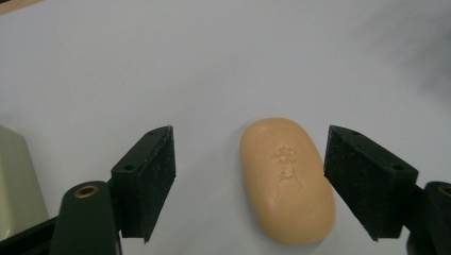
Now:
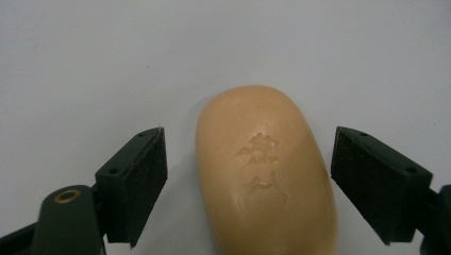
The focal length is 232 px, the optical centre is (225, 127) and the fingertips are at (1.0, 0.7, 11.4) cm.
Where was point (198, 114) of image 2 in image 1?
[240, 135]
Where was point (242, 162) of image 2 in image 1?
[273, 163]
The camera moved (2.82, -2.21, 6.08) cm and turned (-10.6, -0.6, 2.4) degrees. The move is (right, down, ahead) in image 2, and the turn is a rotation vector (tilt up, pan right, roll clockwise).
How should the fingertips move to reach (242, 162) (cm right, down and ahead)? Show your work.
Same point in image 1: (273, 163)
Lens distortion: small
With the camera's turn undone = (273, 163) rotated by (10.6, 0.6, -2.4) degrees = (276, 118)
Shift in y = 118 - 162 = -44 px
Pixels from centre = 118 - 127 = -9 px
Depth = (focal length * move down - pixels from centre * move ahead) / shift = (232 * (-2.21) - (-9) * 6.08) / (-44) = (-512.72 - (-54.72)) / (-44) = -458 / (-44) = 10.4 cm
Right of the camera = (x - centre x) * depth / focal length = (242 - 225) * 10.4 / 232 = 0.8 cm
Down from the camera = (y - centre y) * depth / focal length = (162 - 127) * 10.4 / 232 = 1.6 cm
Offset = (right, down, depth) - fingertips = (0.8, 1.6, 10.4) - (1.0, 0.7, 11.4) = (-0.2, 0.9, -1.0) cm
Would the fingertips close on that exact spot? yes
